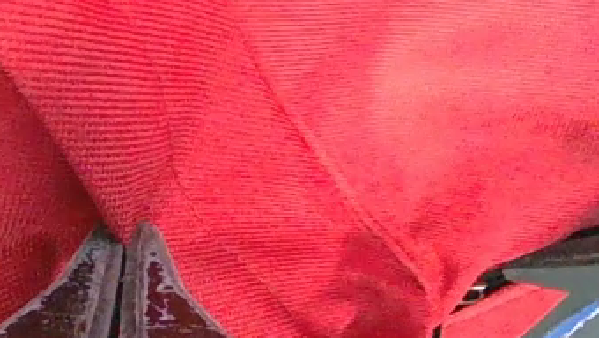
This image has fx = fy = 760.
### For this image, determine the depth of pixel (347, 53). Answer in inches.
7 inches.

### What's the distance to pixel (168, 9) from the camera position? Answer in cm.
It's about 14 centimeters away.

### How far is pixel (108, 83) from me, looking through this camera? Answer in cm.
Pixel (108, 83) sits about 13 centimeters away.

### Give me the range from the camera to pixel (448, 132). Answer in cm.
Somewhere near 20 centimeters.

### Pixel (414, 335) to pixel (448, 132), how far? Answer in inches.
Straight line: 2 inches.

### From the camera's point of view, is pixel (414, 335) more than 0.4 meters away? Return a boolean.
false

